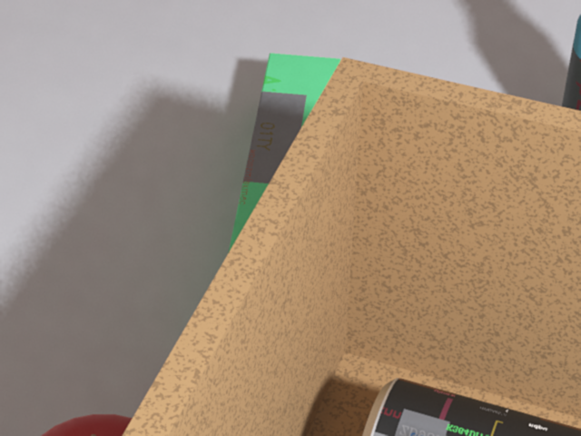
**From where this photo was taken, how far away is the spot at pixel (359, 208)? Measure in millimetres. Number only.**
667

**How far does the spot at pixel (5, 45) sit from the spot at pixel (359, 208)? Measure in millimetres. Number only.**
350

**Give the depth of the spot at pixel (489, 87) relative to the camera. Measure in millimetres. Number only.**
905

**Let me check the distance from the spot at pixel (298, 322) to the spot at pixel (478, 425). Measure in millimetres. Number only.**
87

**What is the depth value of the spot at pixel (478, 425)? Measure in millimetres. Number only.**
612

